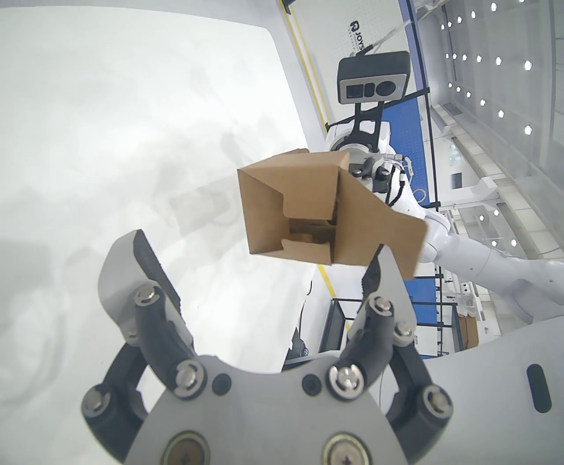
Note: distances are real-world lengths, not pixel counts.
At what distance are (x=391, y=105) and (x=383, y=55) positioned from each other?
2711 mm

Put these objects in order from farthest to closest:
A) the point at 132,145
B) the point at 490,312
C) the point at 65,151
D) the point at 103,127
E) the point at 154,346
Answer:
the point at 490,312 → the point at 132,145 → the point at 103,127 → the point at 65,151 → the point at 154,346

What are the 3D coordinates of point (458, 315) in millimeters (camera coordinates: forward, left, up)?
(1550, -1466, -611)

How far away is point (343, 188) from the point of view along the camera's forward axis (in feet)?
0.47

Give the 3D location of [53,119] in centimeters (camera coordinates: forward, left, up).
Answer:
(16.1, 18.2, 9.8)

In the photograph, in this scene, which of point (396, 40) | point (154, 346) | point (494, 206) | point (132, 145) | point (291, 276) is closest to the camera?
point (154, 346)

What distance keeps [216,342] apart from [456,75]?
24.603ft

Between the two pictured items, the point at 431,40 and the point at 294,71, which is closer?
the point at 294,71

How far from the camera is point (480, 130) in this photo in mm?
4655

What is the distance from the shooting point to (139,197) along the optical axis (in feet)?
0.72

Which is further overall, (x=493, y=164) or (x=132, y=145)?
(x=493, y=164)

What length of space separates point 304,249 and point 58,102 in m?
0.25

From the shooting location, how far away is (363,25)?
198.1cm

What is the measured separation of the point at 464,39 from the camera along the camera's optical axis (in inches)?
159.92

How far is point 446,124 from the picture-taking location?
510.9cm

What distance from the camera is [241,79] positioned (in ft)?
1.27

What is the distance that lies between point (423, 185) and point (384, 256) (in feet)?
10.06

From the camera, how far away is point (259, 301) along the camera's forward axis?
0.38m

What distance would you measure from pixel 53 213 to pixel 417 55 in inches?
117.30

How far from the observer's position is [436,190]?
8.013 feet

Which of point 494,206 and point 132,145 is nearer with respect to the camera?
point 132,145

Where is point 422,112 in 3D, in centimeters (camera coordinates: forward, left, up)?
(220.5, -167.7, 136.2)

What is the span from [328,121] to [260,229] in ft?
9.85
